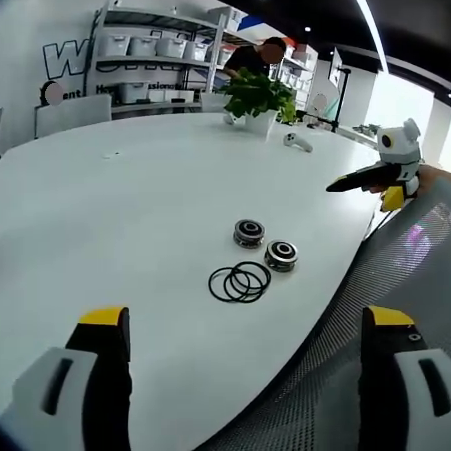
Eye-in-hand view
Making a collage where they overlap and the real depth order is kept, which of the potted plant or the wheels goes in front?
the wheels

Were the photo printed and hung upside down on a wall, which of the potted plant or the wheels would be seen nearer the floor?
the potted plant

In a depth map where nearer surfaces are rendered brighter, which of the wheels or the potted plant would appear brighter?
the wheels

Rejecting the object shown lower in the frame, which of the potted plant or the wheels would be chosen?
the potted plant

